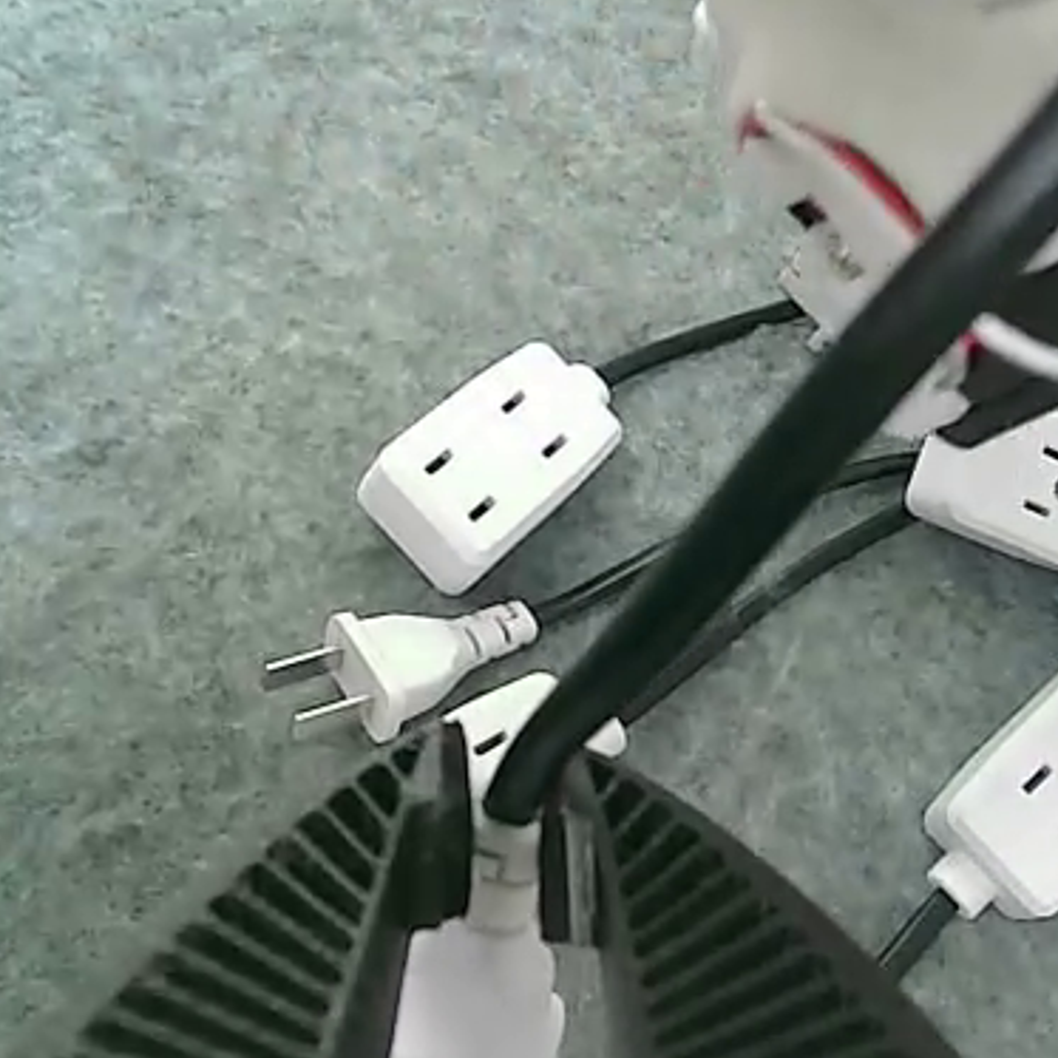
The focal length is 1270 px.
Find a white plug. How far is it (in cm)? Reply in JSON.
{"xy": [489, 466], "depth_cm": 24.2}
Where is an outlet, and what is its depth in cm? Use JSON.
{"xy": [1056, 494], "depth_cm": 27.2}
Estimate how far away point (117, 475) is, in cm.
24.8
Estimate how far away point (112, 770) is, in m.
0.23
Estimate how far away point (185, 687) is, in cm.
23.5
